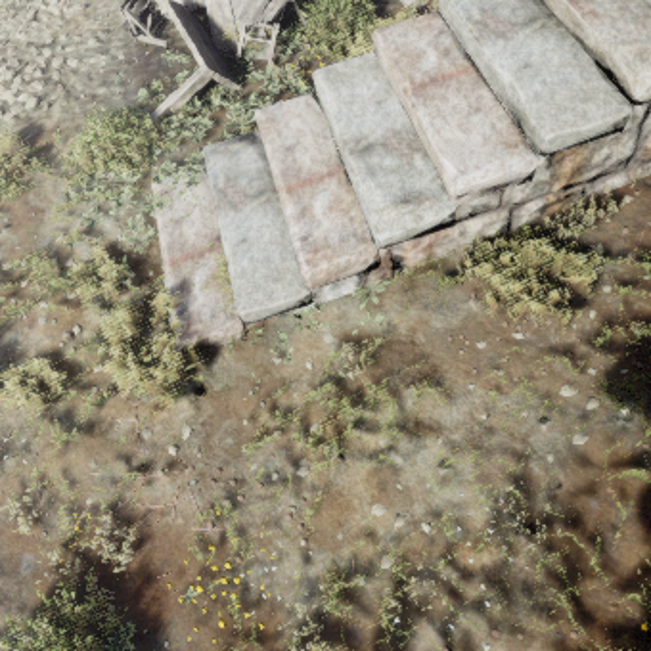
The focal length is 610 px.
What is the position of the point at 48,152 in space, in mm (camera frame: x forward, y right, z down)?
(7858, -3723, -2342)

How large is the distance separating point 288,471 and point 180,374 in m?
1.54

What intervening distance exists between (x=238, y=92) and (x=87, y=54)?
9.32ft

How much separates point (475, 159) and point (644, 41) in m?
1.56

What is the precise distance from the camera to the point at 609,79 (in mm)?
5104

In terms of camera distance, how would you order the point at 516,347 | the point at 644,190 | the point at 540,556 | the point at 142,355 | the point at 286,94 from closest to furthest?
1. the point at 540,556
2. the point at 516,347
3. the point at 644,190
4. the point at 142,355
5. the point at 286,94

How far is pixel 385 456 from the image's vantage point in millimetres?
5306

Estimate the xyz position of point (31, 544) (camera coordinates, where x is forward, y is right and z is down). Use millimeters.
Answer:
(5834, -2795, 2048)

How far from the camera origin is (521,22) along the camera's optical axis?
5637 millimetres

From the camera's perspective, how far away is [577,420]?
5001 millimetres

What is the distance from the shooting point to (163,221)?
6945mm

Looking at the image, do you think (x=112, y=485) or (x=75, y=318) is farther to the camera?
(x=75, y=318)

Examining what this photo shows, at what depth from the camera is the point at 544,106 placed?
5.09m

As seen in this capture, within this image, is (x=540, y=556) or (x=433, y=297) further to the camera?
(x=433, y=297)

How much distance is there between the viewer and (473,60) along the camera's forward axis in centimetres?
587

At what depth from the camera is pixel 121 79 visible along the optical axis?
27.5 ft

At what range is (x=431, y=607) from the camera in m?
4.86

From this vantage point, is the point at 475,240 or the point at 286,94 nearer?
the point at 475,240

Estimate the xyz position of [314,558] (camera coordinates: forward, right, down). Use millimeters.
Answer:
(5310, -107, 1921)

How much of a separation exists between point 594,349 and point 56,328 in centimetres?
533

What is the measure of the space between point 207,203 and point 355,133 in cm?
198

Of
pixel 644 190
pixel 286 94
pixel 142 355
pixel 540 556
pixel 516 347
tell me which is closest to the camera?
pixel 540 556

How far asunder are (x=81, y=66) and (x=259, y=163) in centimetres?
405
